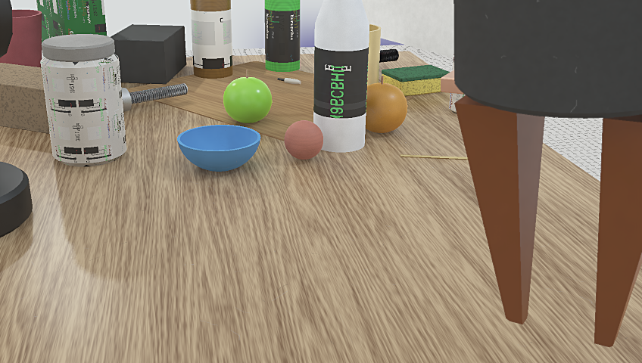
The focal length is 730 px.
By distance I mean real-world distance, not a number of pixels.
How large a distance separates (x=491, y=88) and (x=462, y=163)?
0.571 metres

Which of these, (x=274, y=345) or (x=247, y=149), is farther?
(x=247, y=149)

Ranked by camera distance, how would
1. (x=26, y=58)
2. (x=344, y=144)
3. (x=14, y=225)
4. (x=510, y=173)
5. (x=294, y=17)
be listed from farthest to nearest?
1. (x=294, y=17)
2. (x=26, y=58)
3. (x=344, y=144)
4. (x=14, y=225)
5. (x=510, y=173)

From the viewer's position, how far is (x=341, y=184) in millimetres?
735

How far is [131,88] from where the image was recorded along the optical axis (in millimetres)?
1060

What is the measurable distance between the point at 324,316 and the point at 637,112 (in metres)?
0.325

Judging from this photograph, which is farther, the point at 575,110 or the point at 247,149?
the point at 247,149

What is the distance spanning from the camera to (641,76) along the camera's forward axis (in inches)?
8.49

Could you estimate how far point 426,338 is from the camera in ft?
1.600

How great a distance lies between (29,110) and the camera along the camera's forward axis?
86.4 centimetres

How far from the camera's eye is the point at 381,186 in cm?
73.3

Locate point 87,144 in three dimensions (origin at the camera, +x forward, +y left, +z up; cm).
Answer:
(75.5, 24.1, 3.8)

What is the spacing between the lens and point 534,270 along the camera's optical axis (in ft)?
1.893

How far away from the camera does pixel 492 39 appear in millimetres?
229

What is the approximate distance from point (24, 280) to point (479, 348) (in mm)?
336

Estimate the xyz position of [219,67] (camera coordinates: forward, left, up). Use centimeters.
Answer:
(111.6, 15.4, 17.4)

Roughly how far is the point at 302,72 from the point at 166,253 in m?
0.622
